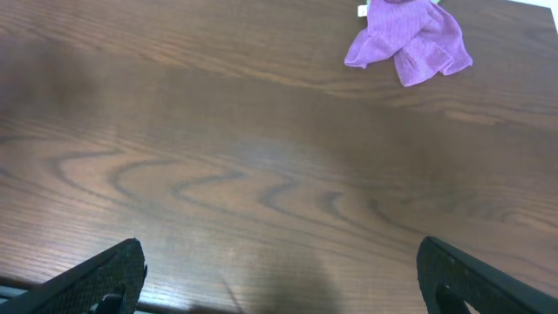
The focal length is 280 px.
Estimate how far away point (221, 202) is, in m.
0.430
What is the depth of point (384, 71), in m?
0.541
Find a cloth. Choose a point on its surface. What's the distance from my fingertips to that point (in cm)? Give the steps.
Where the fingertips would meet: pixel (275, 259), depth ~ 9.5 cm
Cloth: pixel (413, 30), depth ~ 52.3 cm
Forward = object depth - fingertip depth = 52.3 - 9.5 = 42.8 cm
Right of the fingertips ~ 25.6 cm
Down from the fingertips ~ -26.7 cm
Distance = sqrt(forward**2 + right**2 + down**2) = sqrt(42.8**2 + 25.6**2 + (-26.7)**2) = 56.6 cm
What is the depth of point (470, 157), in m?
0.489
